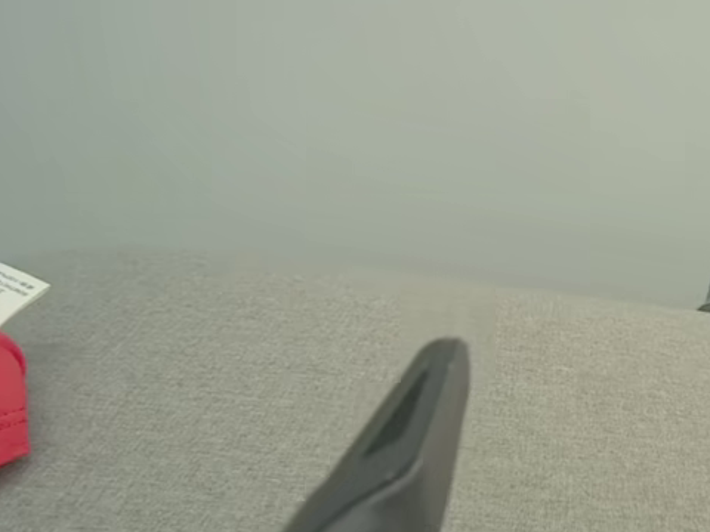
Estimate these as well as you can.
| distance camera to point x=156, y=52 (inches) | 32 |
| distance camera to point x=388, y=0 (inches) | 29 |
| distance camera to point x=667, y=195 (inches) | 28 |
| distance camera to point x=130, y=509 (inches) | 12 |
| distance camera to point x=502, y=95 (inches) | 29 |
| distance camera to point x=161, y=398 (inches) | 14 |
